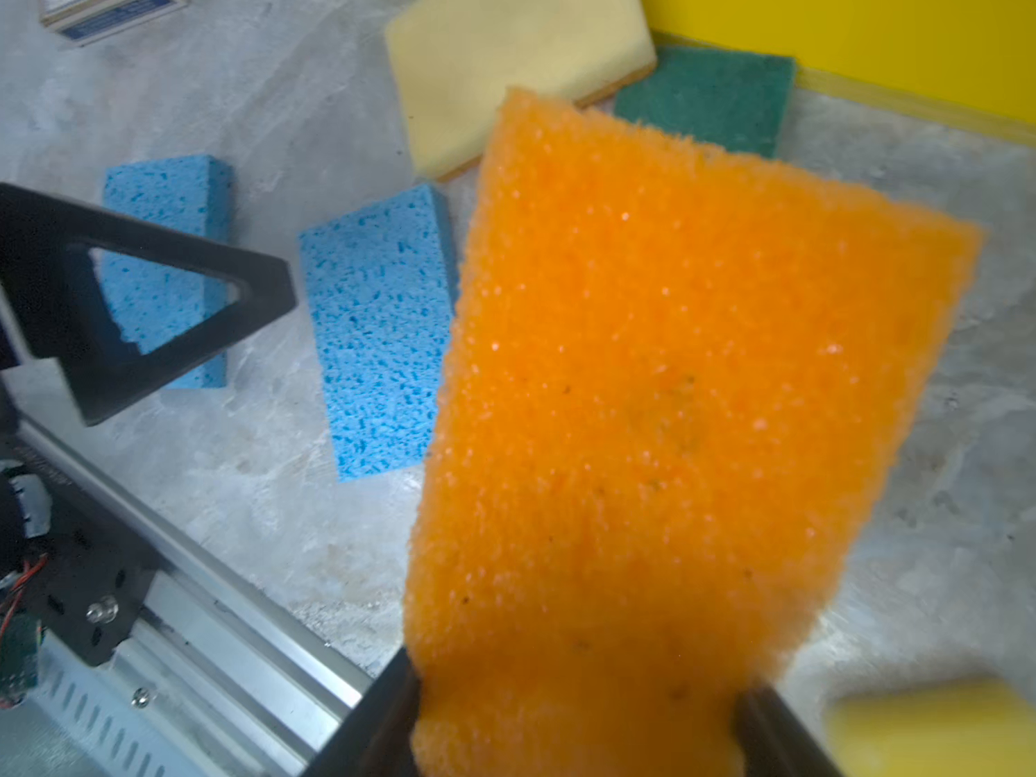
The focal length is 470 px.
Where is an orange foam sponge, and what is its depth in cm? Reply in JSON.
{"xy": [703, 309], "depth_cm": 6.4}
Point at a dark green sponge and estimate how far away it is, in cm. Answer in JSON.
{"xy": [712, 95], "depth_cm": 19.3}
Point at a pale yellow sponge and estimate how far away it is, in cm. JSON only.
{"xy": [542, 28], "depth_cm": 19.6}
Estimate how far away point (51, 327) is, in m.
0.137
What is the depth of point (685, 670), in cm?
7.1
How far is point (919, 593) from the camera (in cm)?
18.4
